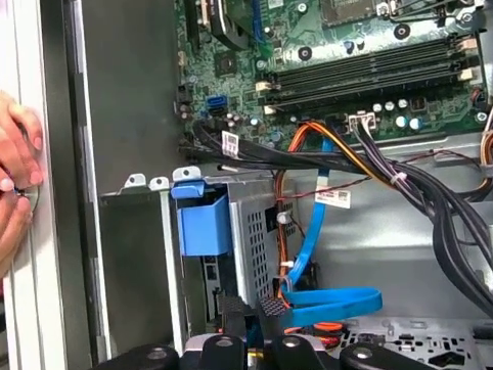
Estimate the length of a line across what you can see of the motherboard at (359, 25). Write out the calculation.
Physical size ≈ 24.9 cm
Endpoints: (177, 30), (477, 22)
Size in pixels = √((477 − 177)² + (30 − 22)²) = 300 px
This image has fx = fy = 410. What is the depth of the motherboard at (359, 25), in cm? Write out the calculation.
Depth = focal length × physical size / size in pixels = 410 × 24.9 / 300 = 34.0 cm
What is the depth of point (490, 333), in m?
0.288
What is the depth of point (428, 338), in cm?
29.7
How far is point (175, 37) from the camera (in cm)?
38.8
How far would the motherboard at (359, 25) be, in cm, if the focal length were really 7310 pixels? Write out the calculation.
Depth = focal length × physical size / size in pixels = 7310 × 24.9 / 300 = 606.7 cm
